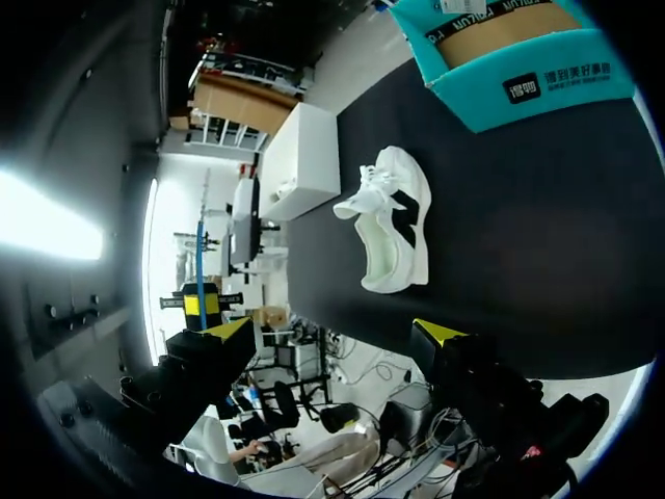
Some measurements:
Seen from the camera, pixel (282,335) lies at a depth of 233 cm.
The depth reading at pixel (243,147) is 441 cm.
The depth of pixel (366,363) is 155 cm.
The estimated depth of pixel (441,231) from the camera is 36 cm.
